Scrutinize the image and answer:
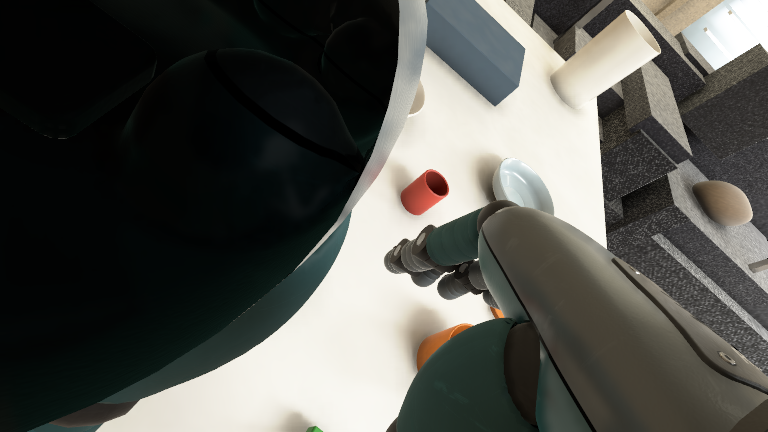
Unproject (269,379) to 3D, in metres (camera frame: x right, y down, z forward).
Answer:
(-0.096, 0.136, 0.351)

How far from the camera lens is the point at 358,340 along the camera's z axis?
415mm

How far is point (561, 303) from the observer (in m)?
0.090

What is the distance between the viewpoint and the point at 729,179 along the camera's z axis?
206.8 centimetres

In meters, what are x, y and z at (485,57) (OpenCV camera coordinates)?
(0.179, -0.280, 0.743)

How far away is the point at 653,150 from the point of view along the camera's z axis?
1404mm

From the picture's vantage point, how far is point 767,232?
2.204 m

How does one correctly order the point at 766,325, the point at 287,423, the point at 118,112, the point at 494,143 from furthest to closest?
the point at 766,325, the point at 494,143, the point at 287,423, the point at 118,112

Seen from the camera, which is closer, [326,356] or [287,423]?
[287,423]

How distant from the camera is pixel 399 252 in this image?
0.663 ft

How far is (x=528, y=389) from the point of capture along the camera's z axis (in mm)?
88

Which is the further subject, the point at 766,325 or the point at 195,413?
the point at 766,325

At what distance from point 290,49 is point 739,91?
2129mm

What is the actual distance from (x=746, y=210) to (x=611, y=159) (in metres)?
0.776

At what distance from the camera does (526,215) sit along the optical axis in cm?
12.4

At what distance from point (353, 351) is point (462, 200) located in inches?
11.60

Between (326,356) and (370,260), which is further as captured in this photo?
(370,260)

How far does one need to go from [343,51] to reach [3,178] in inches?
2.63

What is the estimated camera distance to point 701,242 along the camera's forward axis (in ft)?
5.633

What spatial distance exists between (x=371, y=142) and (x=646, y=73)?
6.149ft

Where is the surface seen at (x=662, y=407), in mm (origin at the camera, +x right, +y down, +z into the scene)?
(44, 30, 66)

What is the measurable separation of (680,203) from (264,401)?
5.367 ft

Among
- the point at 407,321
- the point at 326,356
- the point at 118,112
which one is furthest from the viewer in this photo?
the point at 407,321
